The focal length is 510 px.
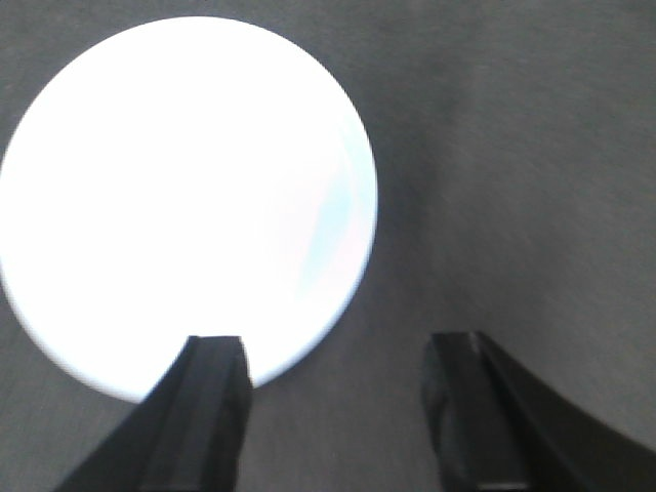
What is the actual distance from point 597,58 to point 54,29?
0.981ft

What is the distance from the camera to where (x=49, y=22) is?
28.8cm

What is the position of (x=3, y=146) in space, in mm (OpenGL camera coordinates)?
(-175, 45, -275)

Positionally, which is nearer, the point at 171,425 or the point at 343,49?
the point at 171,425

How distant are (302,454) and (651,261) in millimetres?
194

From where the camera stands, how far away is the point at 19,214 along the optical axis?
247mm

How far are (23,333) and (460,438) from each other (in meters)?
0.248

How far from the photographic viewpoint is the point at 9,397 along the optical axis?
9.79 inches

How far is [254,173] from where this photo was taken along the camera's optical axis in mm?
258

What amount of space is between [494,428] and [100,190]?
0.234m

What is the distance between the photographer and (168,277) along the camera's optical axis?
0.822ft

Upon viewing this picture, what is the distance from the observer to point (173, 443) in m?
0.078

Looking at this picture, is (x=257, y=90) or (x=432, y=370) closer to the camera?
(x=432, y=370)

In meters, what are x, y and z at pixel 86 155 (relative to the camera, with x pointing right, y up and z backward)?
(-0.123, 0.038, -0.259)

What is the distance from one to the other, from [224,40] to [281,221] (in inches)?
3.80

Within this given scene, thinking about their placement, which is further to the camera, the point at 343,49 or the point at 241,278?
the point at 343,49

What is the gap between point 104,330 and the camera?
0.773 ft

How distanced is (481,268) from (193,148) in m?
0.159

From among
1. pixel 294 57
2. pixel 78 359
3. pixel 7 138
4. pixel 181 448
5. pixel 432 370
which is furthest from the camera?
pixel 7 138

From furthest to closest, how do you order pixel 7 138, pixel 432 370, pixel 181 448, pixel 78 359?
pixel 7 138 → pixel 78 359 → pixel 432 370 → pixel 181 448

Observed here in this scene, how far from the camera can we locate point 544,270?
0.830 ft

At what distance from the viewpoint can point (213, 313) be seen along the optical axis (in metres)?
0.243

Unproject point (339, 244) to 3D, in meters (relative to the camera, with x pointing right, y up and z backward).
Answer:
(0.006, -0.007, -0.243)
